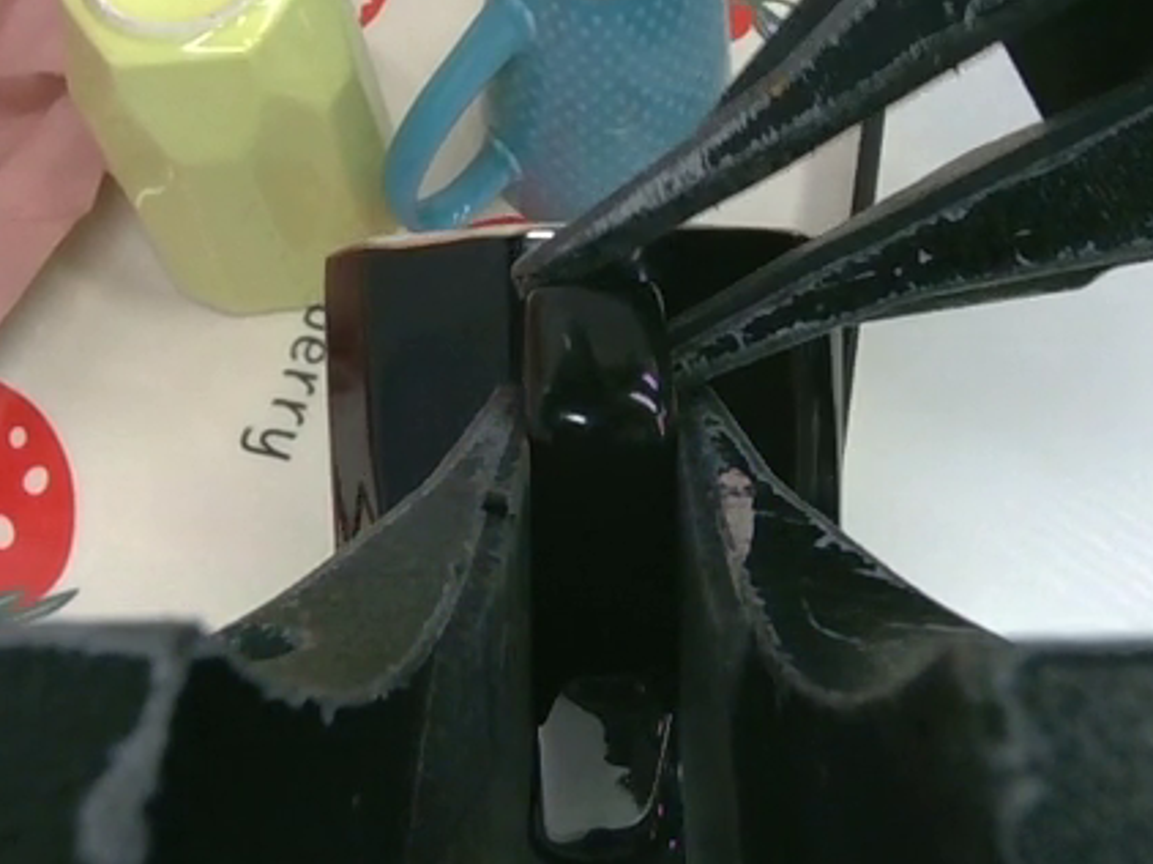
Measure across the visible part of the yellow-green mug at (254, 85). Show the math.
Actual span ≈ 7.3 cm
Edges: (107, 159), (359, 33)
Apparent span = √((359 - 107)² + (159 - 33)²) = 282 px
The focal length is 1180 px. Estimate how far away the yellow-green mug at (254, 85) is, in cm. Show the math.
Depth = focal length × actual span / apparent span = 1180 × 7.3 / 282 = 30.5 cm
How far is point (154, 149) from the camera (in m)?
0.297
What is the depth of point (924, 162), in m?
0.401
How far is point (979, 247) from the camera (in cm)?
11.6
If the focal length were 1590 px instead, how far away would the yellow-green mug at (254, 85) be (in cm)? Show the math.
Depth = focal length × actual span / apparent span = 1590 × 7.3 / 282 = 41.2 cm
